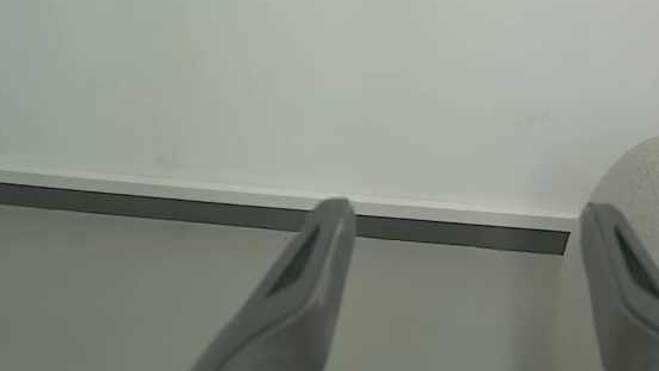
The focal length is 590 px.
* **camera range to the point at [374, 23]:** 67.9 cm
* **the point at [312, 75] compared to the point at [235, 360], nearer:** the point at [235, 360]
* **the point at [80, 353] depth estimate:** 73.5 cm
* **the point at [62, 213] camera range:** 96.6 cm
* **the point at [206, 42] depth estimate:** 75.4 cm
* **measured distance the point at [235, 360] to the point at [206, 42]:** 71.4 cm
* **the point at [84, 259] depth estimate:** 87.4 cm
